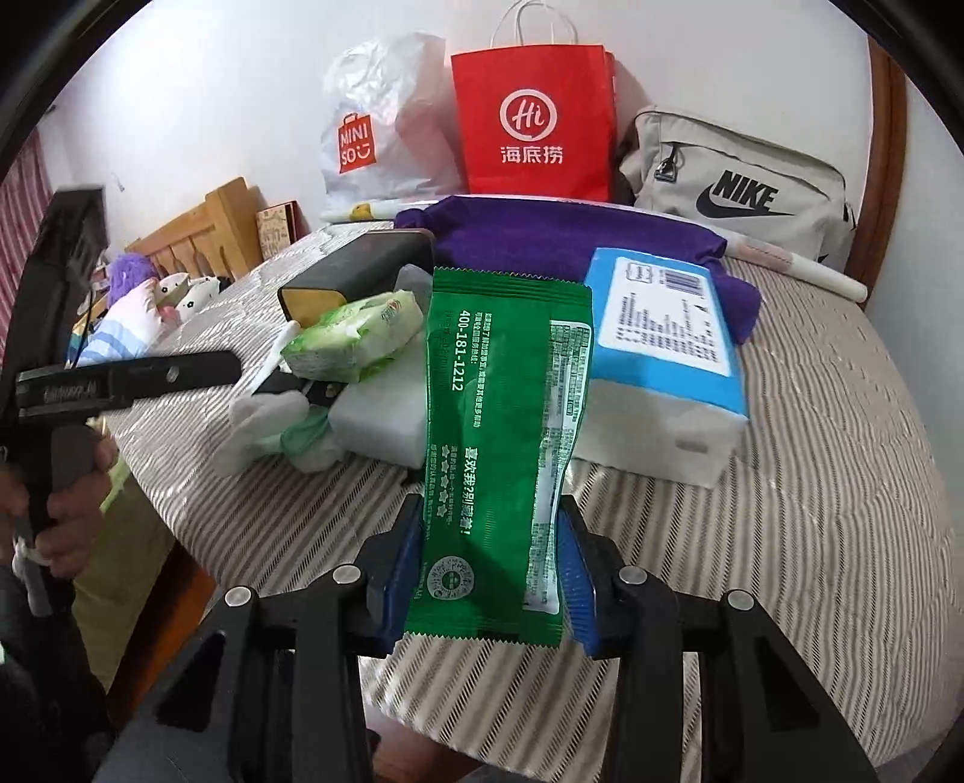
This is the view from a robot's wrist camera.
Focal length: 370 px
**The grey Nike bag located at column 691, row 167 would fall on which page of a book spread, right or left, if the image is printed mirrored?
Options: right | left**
left

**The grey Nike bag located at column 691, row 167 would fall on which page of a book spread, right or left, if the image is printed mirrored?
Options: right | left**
left

